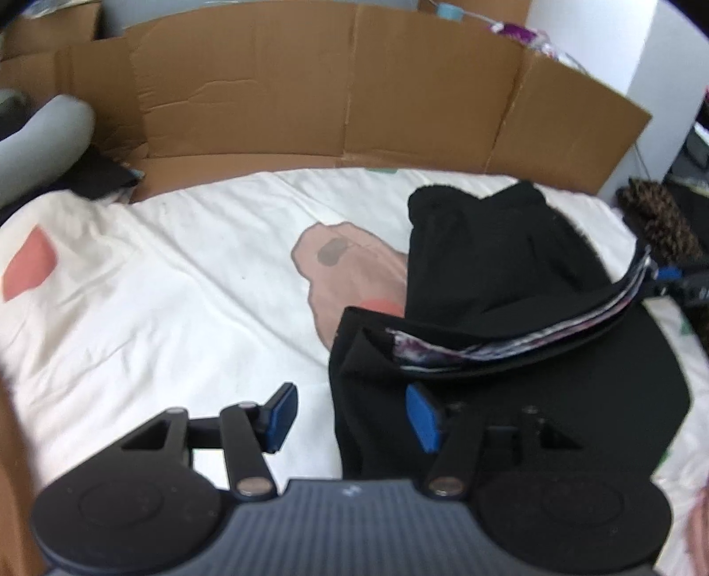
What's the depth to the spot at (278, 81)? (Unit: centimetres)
Roughly 34.4 centimetres

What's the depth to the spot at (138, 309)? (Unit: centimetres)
Roughly 20.7 centimetres

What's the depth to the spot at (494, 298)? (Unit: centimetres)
Roughly 20.4 centimetres

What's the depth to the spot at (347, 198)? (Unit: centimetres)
Roughly 31.2 centimetres

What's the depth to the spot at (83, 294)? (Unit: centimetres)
Roughly 20.2 centimetres

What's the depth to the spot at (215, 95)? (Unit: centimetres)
Roughly 34.4 centimetres

